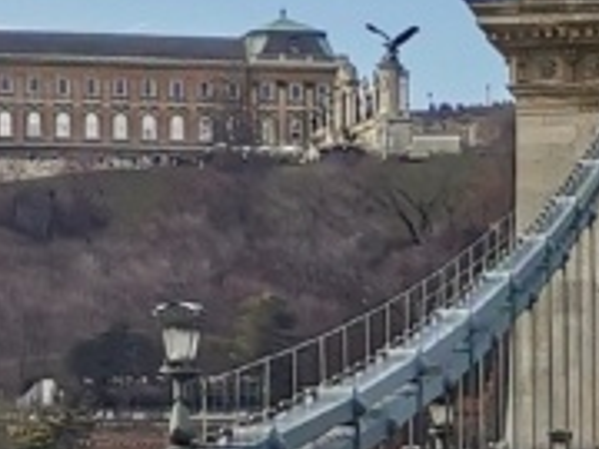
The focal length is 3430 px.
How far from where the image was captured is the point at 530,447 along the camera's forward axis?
133ft

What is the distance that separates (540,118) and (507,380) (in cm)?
338

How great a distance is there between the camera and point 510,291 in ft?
118

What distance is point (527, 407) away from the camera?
41409 millimetres

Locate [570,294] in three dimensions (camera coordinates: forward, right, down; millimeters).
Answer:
(41895, 3276, 850)

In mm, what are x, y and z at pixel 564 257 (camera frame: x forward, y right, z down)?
(37932, 2892, 368)

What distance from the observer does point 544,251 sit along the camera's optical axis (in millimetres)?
37163

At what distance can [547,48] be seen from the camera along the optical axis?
138 ft

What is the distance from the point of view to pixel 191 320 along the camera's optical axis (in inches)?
1102

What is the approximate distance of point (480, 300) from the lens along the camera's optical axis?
35.1 meters

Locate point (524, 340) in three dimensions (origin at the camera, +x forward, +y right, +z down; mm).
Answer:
(41964, 2721, 1418)

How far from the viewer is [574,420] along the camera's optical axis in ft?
134

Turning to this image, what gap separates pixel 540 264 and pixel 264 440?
31.5 feet

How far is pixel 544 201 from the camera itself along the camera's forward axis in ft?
138
